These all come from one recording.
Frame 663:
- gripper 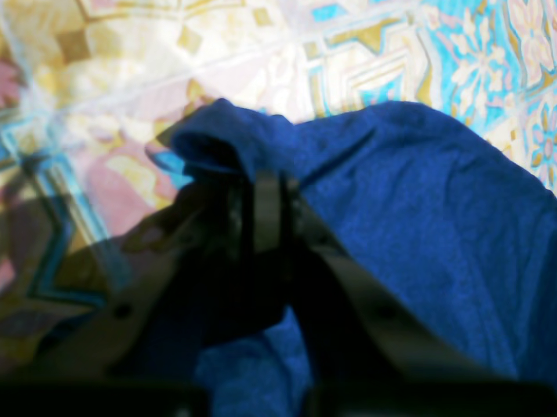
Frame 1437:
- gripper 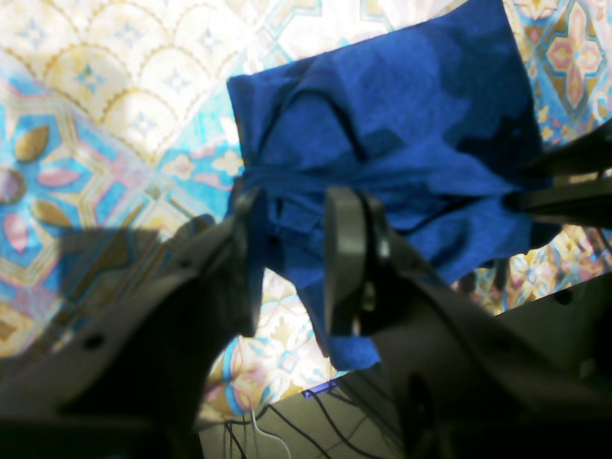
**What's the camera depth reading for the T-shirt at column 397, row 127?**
8.7 inches

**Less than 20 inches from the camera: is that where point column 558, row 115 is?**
yes

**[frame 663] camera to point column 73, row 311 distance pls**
3.6 inches

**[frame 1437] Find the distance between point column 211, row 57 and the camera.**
7.3 inches

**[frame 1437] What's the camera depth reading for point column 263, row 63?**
7.8 inches

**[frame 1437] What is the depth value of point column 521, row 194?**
9.9 inches

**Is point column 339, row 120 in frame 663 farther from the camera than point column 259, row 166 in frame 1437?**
no

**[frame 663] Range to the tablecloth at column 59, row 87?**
3.5 inches

